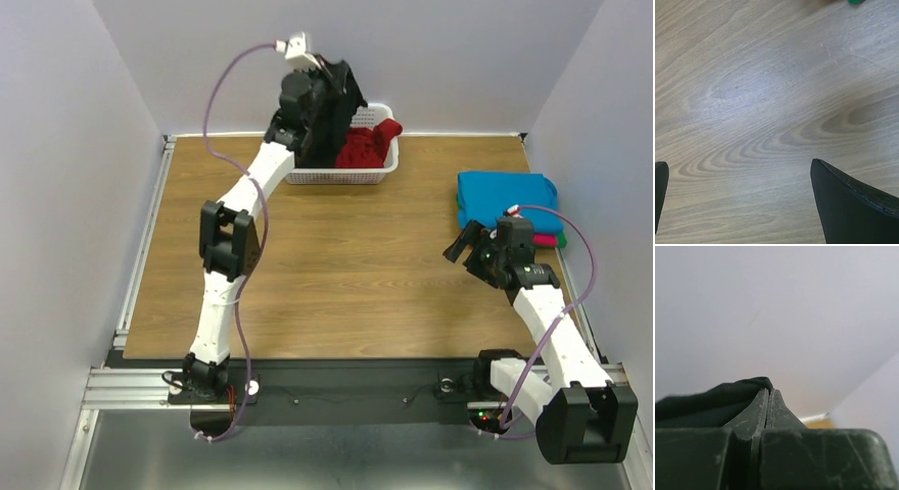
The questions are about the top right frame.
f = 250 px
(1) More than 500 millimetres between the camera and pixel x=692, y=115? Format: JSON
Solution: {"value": false}
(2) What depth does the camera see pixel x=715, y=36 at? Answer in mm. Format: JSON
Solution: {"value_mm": 245}
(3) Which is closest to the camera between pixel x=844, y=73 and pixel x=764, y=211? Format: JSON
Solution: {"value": "pixel x=844, y=73"}
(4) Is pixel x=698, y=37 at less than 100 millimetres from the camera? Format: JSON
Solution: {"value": false}
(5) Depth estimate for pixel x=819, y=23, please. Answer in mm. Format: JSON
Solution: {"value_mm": 215}
